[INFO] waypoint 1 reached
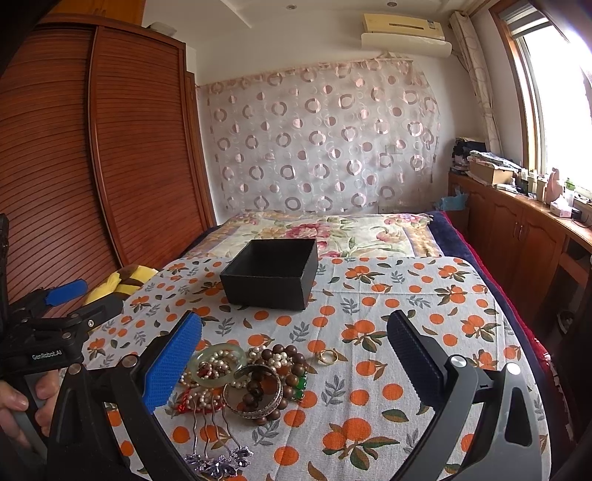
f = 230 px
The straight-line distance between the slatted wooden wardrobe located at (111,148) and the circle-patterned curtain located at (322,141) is 175.1 cm.
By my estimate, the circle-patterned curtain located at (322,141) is 195.1 cm from the camera.
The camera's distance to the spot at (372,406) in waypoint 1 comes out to 17.2 cm.
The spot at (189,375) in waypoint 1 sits 22.3 cm from the camera.
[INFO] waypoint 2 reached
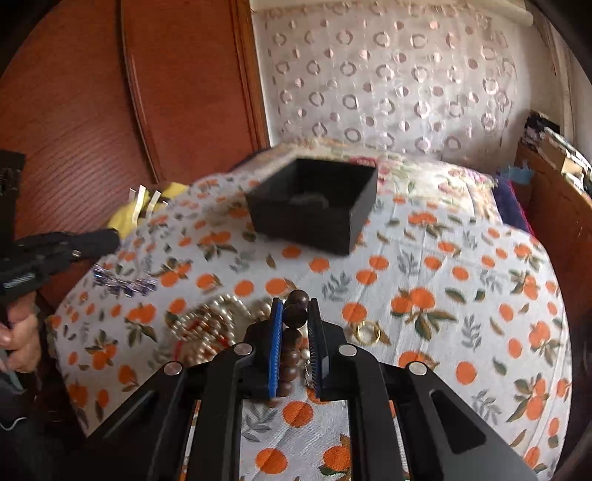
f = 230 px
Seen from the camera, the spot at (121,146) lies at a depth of 63.0 cm.
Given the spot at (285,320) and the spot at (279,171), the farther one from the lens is the spot at (279,171).
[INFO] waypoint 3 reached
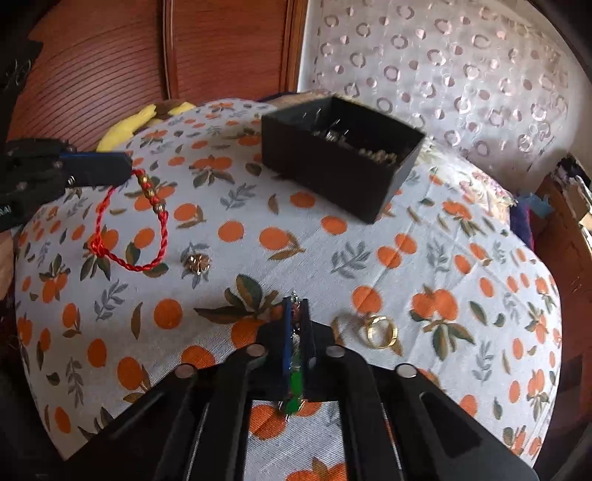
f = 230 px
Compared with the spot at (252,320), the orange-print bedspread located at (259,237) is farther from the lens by 3.7 cm.
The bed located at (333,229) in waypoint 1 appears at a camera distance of 128.3 cm.
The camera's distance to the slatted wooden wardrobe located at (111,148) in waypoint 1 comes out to 67.9 cm.
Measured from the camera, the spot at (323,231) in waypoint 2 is 22.9 cm away.
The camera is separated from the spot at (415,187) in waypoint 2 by 88.3 cm.
